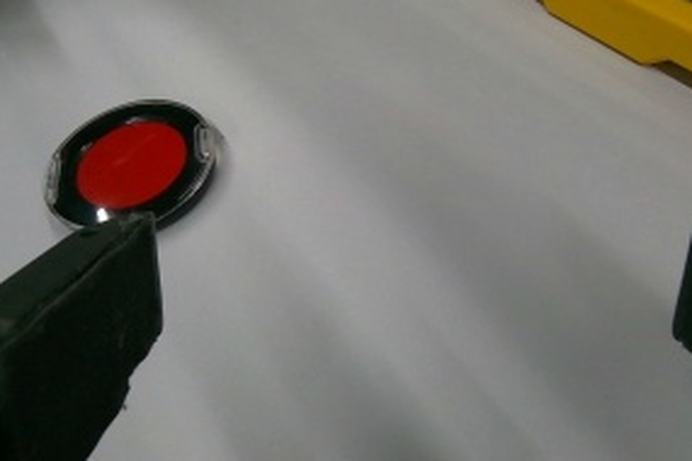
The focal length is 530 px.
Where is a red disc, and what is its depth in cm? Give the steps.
Pixel: (134, 161)
Edge pixels: (78, 164), (183, 164)
Apparent size = 183 - 78 = 105 px
Real size ≈ 3.9 cm
Depth = focal length · real size / apparent size = 530 · 3.9 / 105 = 19.7 cm
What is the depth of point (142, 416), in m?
0.144
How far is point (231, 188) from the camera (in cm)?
18.9
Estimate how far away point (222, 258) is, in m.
0.172
